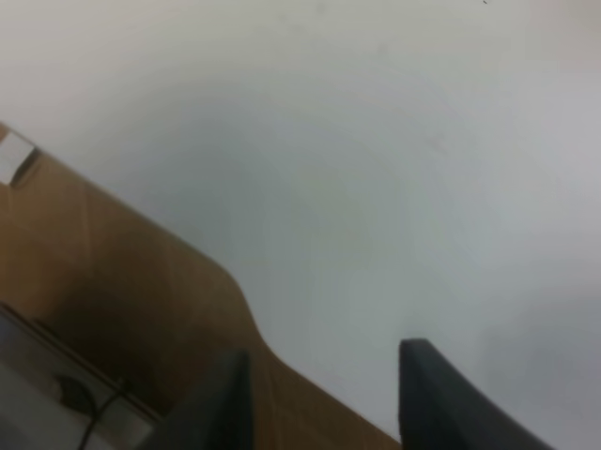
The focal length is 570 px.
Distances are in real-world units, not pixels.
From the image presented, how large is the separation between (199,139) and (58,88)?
0.324 feet

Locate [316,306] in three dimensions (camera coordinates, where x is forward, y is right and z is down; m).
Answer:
(0.331, 0.008, 0.047)

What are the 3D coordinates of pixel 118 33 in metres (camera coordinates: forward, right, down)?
(0.383, -0.122, -0.128)

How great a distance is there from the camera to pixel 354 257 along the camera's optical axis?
0.340m

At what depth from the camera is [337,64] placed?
368mm

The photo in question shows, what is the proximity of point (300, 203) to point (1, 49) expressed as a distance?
0.225 metres

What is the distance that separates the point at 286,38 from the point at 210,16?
0.176ft

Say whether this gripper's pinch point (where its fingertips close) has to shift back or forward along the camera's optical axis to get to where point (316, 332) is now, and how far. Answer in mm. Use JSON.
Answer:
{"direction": "forward", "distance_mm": 207}

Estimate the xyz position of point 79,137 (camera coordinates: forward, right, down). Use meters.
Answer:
(0.363, -0.141, -0.056)

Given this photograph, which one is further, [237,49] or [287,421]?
[237,49]

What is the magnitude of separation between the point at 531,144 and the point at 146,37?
0.845 ft

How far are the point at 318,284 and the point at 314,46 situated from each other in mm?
156

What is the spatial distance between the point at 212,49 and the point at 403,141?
0.138m

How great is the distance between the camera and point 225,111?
0.367 m

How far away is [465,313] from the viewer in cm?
33.1

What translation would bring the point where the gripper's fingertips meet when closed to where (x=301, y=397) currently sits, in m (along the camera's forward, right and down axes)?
(0.192, -0.003, 0.064)

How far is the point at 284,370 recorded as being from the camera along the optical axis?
1.039 ft

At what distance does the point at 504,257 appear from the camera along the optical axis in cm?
34.0

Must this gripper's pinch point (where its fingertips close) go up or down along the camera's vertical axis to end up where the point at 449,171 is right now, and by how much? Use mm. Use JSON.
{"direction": "up", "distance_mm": 64}

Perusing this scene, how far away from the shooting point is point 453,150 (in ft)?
1.170

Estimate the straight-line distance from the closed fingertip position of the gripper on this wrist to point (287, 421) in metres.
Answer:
0.203

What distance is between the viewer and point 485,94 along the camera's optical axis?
0.362 metres

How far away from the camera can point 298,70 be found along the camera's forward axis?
0.368 m
